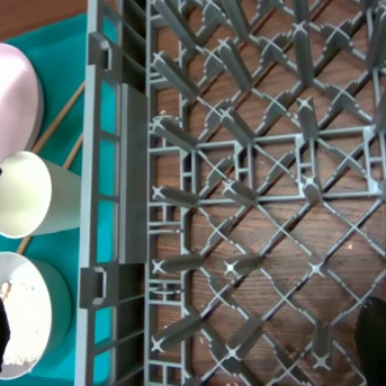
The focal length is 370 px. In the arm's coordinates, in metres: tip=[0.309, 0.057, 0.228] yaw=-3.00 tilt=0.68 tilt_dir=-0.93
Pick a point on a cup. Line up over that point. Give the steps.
Cup: at (26, 195)
Going straight down, the gripper lands at: (279, 262)
Offset right in the image ≈ -0.210 m
Offset up in the image ≈ 0.057 m
Image right, in the arm's axes = (cos(yaw), sin(yaw)) = (cos(-3.00), sin(-3.00)) = (-0.990, -0.141)
Image up, in the arm's axes = (-sin(yaw), cos(yaw)) = (0.141, -0.990)
Move = offset right * image right + offset up * image up = -0.210 * (-0.990, -0.141) + 0.057 * (0.141, -0.990) = (0.216, -0.027) m
New position = tip + move = (0.309, 0.057) + (0.216, -0.027) = (0.525, 0.030) m
Length of the move = sqrt(0.216^2 + (-0.027)^2) = 0.218 m
Lined up already (within 0.02 m)? 0.218 >= 0.02, so no
